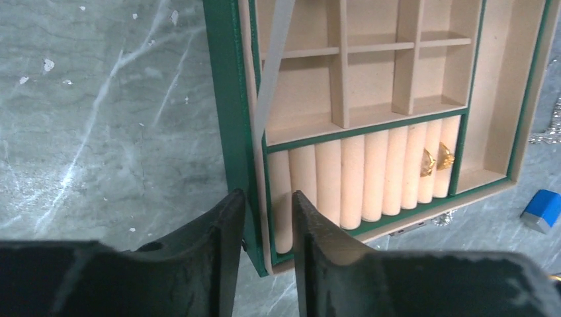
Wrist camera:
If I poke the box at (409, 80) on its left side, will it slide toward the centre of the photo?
No
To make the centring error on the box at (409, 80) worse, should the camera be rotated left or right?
Left
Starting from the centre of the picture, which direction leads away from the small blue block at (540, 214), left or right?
Left
